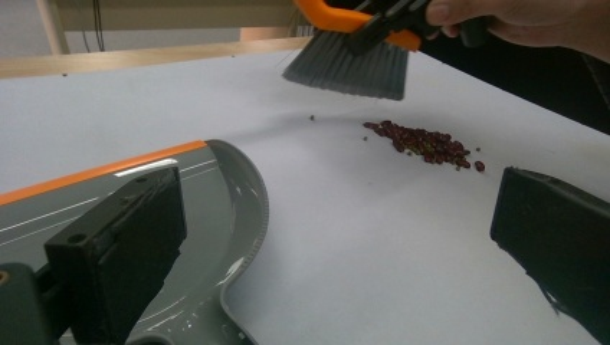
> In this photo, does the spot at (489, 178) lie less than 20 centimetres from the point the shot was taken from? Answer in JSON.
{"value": false}
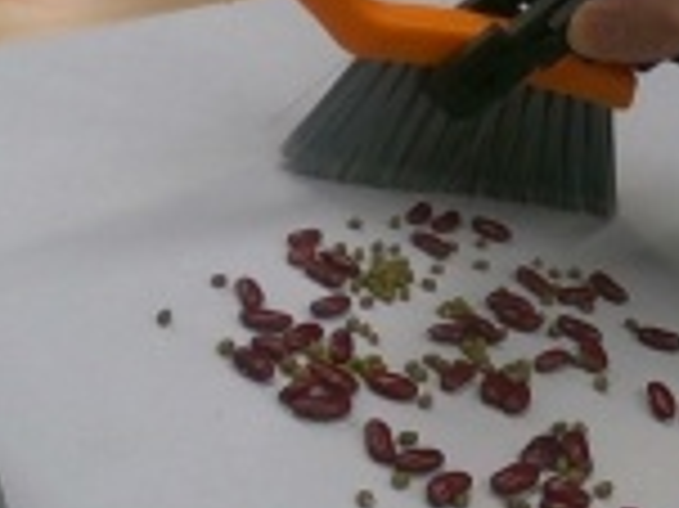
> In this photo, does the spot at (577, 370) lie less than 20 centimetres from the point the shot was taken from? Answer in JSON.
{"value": false}
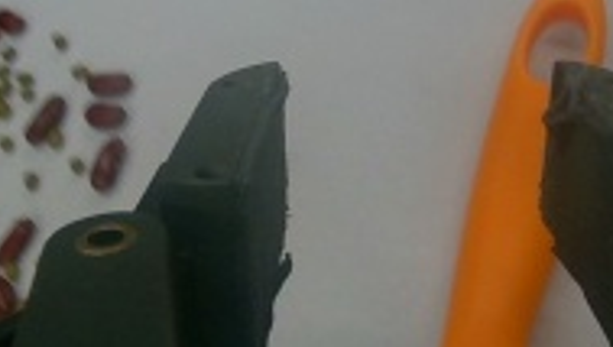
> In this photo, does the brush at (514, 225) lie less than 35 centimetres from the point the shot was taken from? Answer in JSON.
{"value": true}
